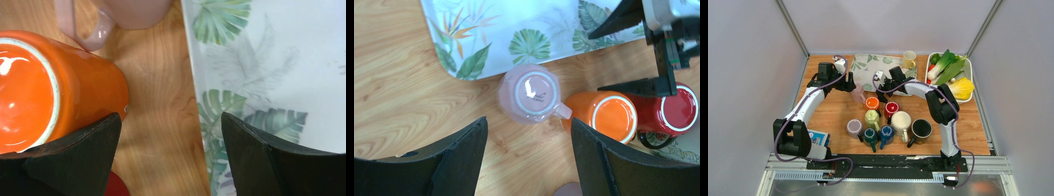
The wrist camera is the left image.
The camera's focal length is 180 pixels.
Compute the lateral displacement of the orange mug at (x=40, y=89) from the center of the fingertips. (Unit: cm) Reply in plain English. Answer: Close to 6.6 cm to the left.
Euclidean distance, fingertips → the tray at (x=277, y=61)? (Unit: cm) Reply in plain English. Answer: approx 11.5 cm
